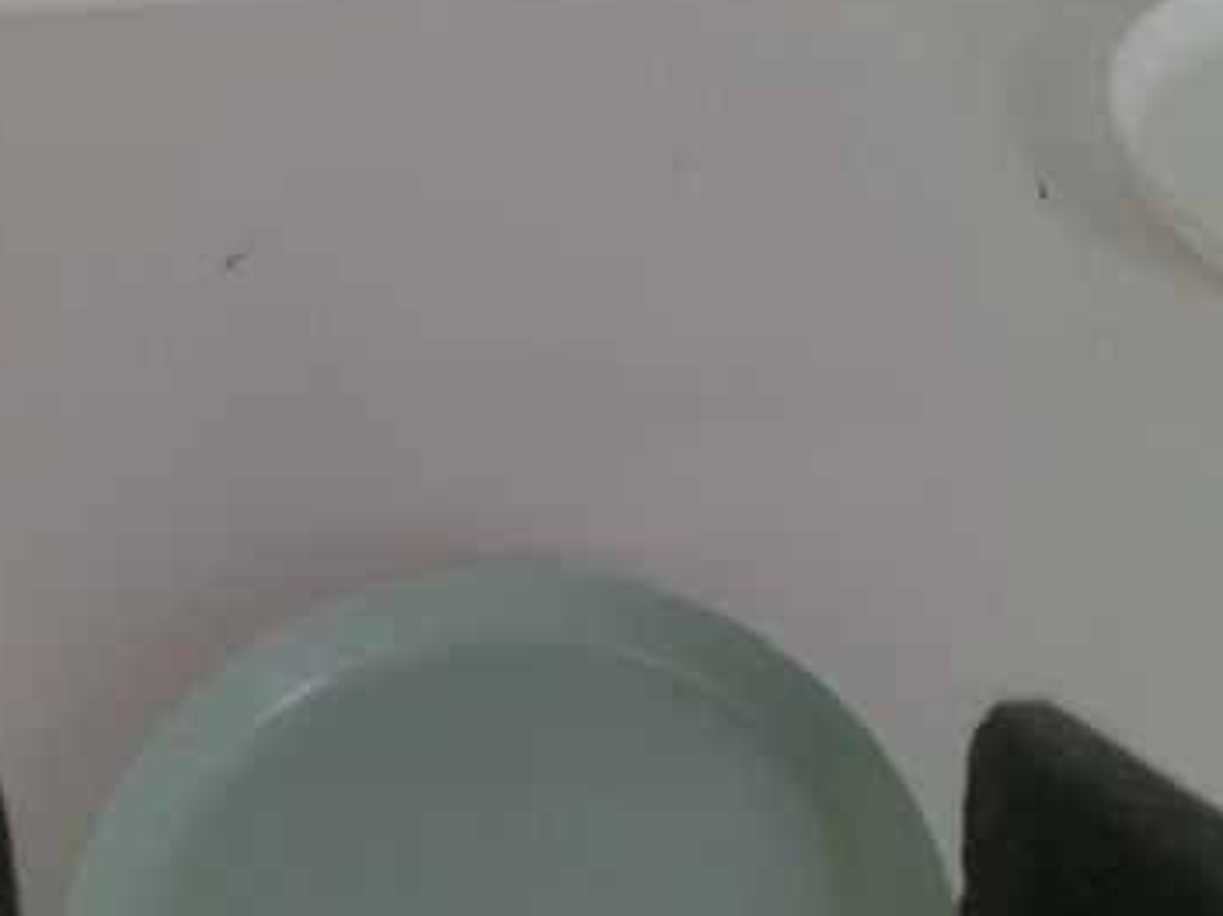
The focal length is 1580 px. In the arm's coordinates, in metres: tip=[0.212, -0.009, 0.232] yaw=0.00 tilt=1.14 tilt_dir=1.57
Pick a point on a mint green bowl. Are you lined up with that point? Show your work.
Mint green bowl: pixel (503, 827)
Spot straight below the gripper: below the image
Offset right in the image: about 0.006 m
Offset up in the image: about 0.127 m
Image right, in the arm's axes = (cos(yaw), sin(yaw)) = (cos(0.00), sin(0.00)) = (1.000, 0.000)
Image up, in the arm's axes = (-sin(yaw), cos(yaw)) = (0.000, 1.000)
Move = offset right * image right + offset up * image up = 0.006 * (1.000, 0.000) + 0.127 * (0.000, 1.000) = (0.006, 0.127) m
Goal = tip + move = (0.212, -0.009) + (0.006, 0.127) = (0.218, 0.118) m
Distance to move = sqrt(0.006^2 + 0.127^2) = 0.127 m
Lined up (within 0.02 m)? 0.127 >= 0.02, so no
